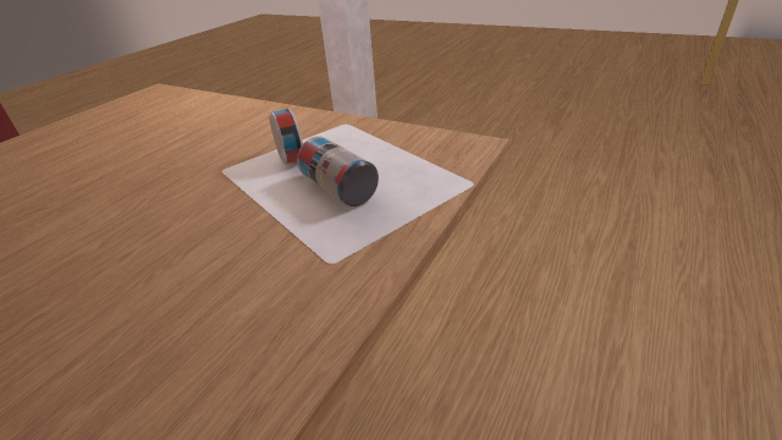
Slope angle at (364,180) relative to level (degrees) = 90 degrees
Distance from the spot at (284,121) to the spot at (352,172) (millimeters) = 180 millimetres
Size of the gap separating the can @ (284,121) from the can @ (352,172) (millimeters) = 34 millimetres
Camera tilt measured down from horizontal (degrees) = 35 degrees
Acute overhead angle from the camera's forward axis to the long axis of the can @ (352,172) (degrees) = 37 degrees
